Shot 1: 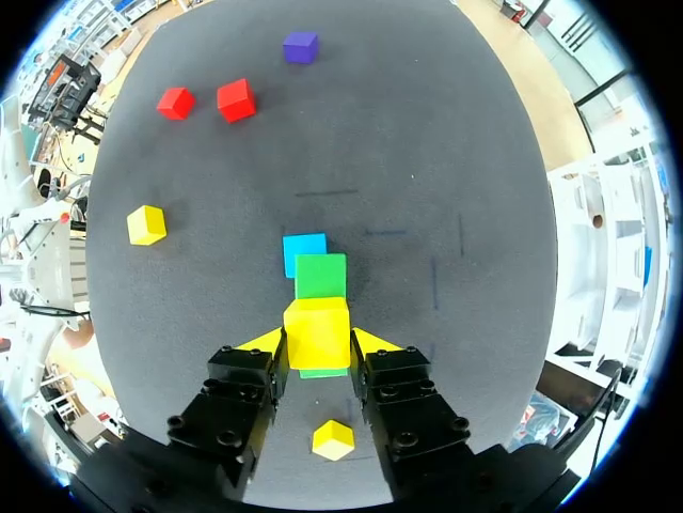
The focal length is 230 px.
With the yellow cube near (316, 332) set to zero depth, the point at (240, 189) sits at 9.3 centimetres.
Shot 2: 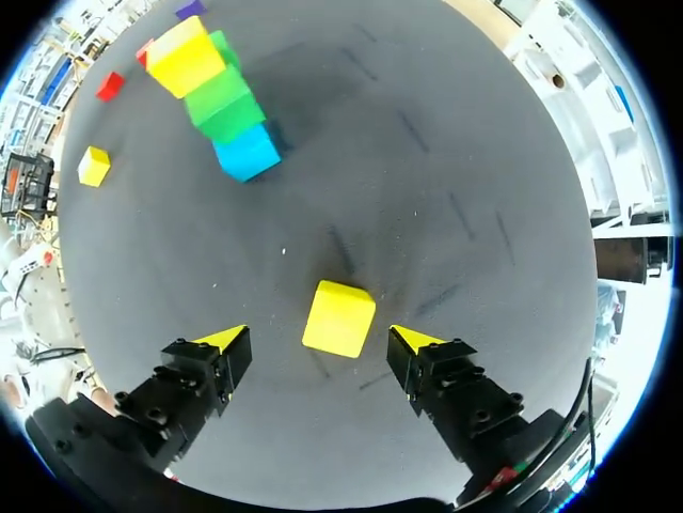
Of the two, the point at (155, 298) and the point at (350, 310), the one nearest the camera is the point at (350, 310).
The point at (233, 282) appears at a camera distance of 13.9 centimetres.
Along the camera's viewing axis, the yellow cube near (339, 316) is 10.4 centimetres out.
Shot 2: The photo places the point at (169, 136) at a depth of 14.1 centimetres.
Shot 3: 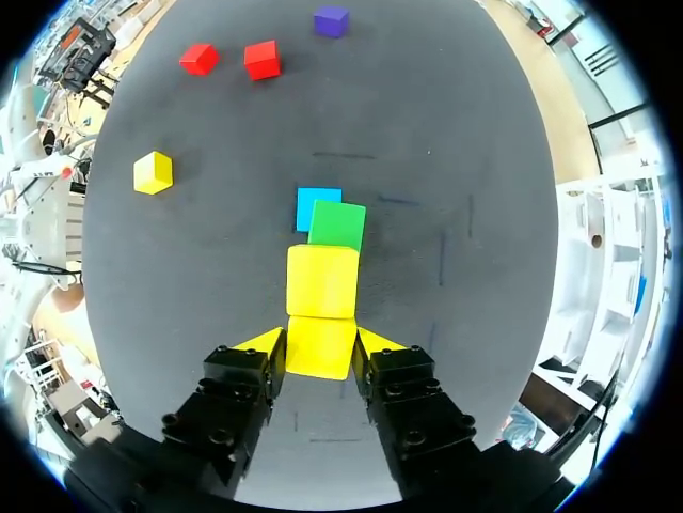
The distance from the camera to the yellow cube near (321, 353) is 9.2 centimetres.
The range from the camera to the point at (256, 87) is 17.4 centimetres.
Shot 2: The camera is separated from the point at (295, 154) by 13.7 centimetres.
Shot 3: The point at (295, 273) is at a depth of 9.3 centimetres.
